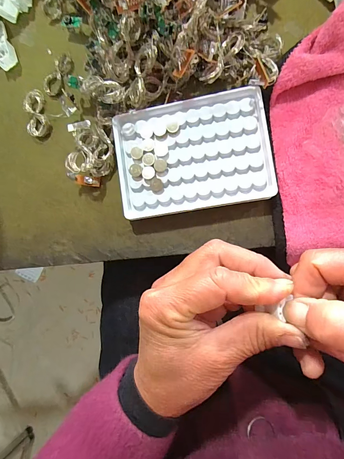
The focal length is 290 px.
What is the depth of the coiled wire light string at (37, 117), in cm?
28.2
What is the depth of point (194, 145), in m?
0.241
